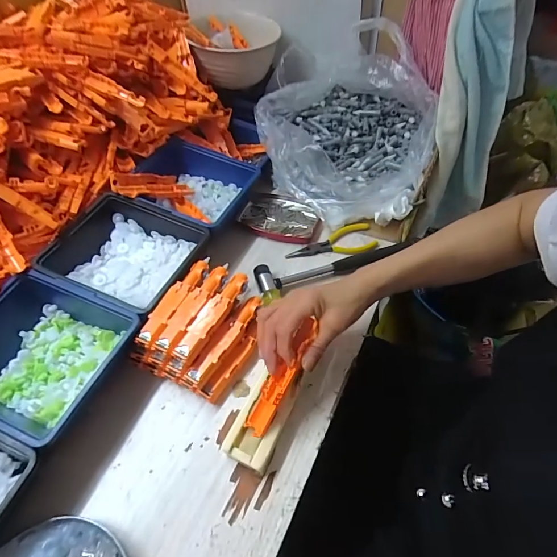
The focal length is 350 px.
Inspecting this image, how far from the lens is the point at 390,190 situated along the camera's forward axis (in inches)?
19.94

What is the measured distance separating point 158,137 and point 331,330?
1.321ft

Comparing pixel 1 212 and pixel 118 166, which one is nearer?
pixel 1 212

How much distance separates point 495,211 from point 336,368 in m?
0.239

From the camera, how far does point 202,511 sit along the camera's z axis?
32.0 cm

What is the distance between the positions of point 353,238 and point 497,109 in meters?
0.252

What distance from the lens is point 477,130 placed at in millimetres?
490

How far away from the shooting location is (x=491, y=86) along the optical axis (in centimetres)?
45.5

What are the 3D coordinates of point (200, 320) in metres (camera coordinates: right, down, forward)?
(-0.084, 0.045, 0.381)

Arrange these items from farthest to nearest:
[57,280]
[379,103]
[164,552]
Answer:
[379,103] > [57,280] > [164,552]

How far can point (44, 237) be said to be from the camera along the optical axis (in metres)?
0.446

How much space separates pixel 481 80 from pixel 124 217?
509 millimetres

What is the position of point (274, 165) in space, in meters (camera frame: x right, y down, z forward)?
(-0.006, -0.178, 0.559)

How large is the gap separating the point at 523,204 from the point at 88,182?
53.6cm

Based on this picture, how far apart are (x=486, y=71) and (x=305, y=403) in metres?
0.464

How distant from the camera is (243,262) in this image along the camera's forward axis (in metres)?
0.490

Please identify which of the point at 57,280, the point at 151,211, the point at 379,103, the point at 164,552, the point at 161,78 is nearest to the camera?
the point at 164,552

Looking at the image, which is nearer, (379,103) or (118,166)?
(118,166)

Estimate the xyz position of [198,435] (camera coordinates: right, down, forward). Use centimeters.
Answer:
(-8.2, 16.0, 36.1)

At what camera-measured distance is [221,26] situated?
0.624 m

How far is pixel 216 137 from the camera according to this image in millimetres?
602

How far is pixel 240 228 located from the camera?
53.2 centimetres

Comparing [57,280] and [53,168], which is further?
[53,168]
